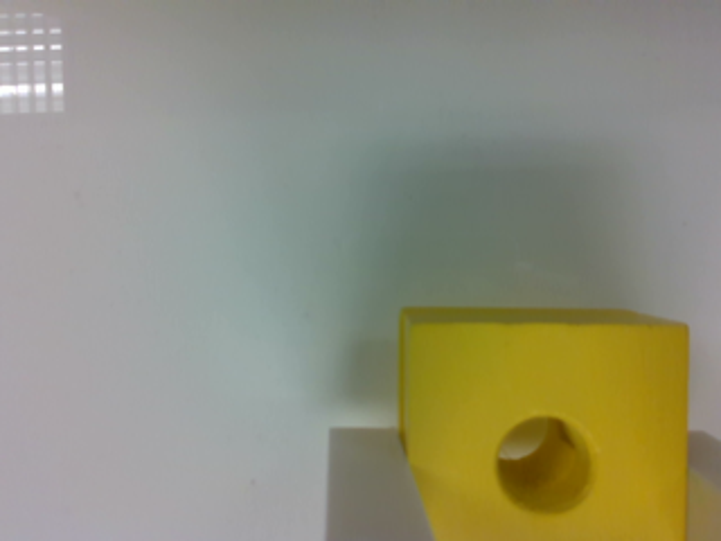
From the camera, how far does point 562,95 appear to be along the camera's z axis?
0.339m

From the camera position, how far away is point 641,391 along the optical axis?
26.8 centimetres

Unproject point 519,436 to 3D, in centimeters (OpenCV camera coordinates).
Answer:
(7.4, 7.9, 32.7)

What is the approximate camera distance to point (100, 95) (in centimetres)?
34.1

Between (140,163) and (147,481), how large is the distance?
0.158 metres

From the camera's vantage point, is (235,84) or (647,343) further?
(235,84)

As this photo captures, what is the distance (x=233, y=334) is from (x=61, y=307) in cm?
8.5

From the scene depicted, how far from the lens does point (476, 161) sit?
13.41 inches

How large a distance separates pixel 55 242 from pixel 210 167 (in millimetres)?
85

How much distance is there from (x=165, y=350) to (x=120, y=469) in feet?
0.210

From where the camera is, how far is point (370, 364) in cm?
34.4

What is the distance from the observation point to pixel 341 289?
1.125 ft

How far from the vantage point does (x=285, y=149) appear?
13.43 inches

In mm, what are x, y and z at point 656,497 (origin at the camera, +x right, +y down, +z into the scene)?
(114, 88, 269)

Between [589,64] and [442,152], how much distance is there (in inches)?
3.23

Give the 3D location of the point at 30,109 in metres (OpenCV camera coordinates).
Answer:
(-0.163, -0.078, 0.342)

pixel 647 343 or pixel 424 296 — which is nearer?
pixel 647 343

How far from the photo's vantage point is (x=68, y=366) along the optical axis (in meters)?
0.346

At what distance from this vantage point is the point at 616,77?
1.110ft

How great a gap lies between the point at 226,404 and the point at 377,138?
0.152 metres
